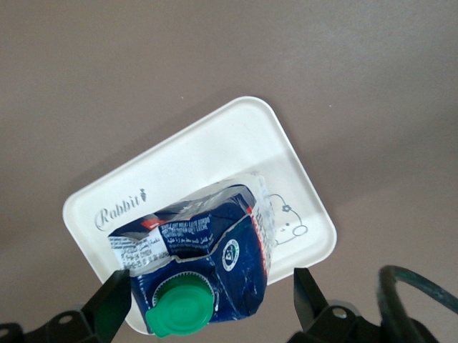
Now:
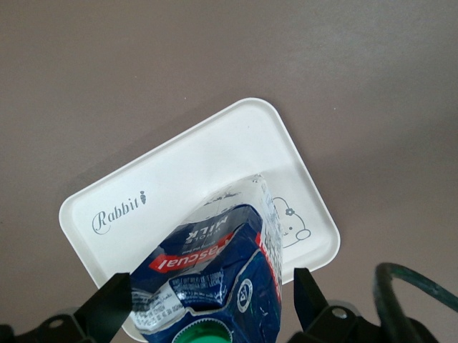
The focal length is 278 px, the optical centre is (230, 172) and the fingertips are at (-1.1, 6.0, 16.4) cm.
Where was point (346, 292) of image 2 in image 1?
[343, 288]
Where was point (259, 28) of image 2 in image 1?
[254, 27]
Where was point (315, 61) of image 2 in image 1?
[310, 59]
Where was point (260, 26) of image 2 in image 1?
[255, 25]
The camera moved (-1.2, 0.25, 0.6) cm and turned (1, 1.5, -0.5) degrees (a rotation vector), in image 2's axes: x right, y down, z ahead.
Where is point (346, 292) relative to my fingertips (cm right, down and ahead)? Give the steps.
In image 1: (343, 288)
Lens distortion: small
With the camera's turn undone = (343, 288) rotated by (-1, -1.5, 0.5) degrees = (334, 293)
Shift in x = 334 - 346 = -12 px
Pixels from centre = 334 - 230 = 104 px
Depth = (focal length · move right - pixels from centre · move ahead) / shift = (278 · (-1.2) - 104 · 0.6) / (-12) = (-333.6 - 62.4) / (-12) = -396 / (-12) = 33.0 cm
Right of the camera ≈ 13.8 cm
Down from the camera ≈ 14.4 cm
Offset = (right, down, depth) - fingertips = (13.8, 14.4, 33.0) - (-1.1, 6.0, 16.4) = (14.9, 8.4, 16.6) cm
Between the fingers? no
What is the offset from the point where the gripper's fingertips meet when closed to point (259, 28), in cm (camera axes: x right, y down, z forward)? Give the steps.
In image 1: (254, 27)
Lens distortion: small
With the camera's turn undone = (254, 27) rotated by (-1, -1.5, 0.5) degrees = (248, 34)
Shift in x = 248 - 259 = -11 px
Pixels from centre = 248 - 230 = 18 px
Depth = (focal length · move right - pixels from centre · move ahead) / shift = (278 · (-1.2) - 18 · 0.6) / (-11) = (-333.6 - 10.8) / (-11) = -344.4 / (-11) = 31.3 cm
Right of the camera = (x - centre x) · depth / focal length = (259 - 230) · 31.3 / 278 = 3.3 cm
Down from the camera = (y - centre y) · depth / focal length = (28 - 172) · 31.3 / 278 = -16.2 cm
Offset = (right, down, depth) - fingertips = (3.3, -16.2, 31.3) - (-1.1, 6.0, 16.4) = (4.4, -22.2, 14.9) cm
Between the fingers? no
